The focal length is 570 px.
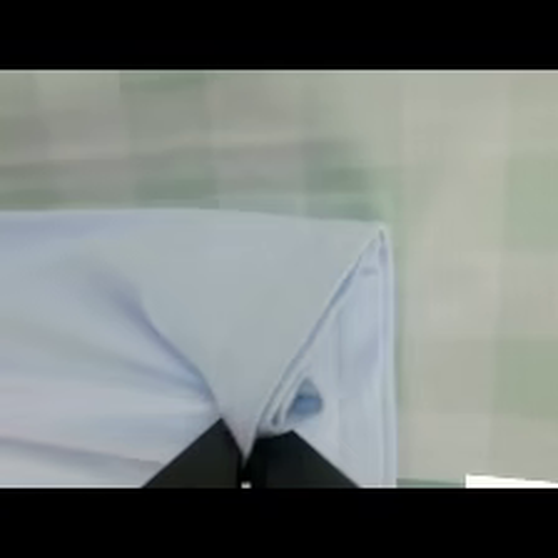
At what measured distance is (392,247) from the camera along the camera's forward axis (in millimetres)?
247

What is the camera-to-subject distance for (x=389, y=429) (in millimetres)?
276

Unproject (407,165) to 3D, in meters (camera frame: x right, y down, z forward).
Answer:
(0.067, -0.059, 0.233)

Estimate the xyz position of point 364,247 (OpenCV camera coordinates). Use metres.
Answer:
(0.053, -0.027, 0.247)

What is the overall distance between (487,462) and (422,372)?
0.185 ft

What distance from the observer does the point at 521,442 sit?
267 millimetres

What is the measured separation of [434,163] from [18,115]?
0.186m

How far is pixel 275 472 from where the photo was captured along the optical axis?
0.143m

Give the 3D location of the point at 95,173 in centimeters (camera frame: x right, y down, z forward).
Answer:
(-6.8, -6.4, 26.5)

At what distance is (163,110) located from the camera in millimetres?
248

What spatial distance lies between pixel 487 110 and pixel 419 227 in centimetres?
5.0

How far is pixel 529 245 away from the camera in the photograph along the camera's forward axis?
9.16 inches

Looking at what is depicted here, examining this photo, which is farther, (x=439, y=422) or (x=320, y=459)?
(x=439, y=422)

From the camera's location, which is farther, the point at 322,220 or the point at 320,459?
the point at 322,220

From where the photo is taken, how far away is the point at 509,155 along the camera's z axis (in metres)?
0.223

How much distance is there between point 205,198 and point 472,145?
4.43 inches

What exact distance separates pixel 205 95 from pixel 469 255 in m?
0.130

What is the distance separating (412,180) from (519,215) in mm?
44

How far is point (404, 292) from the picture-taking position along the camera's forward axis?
253 mm

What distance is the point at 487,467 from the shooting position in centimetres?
27.6
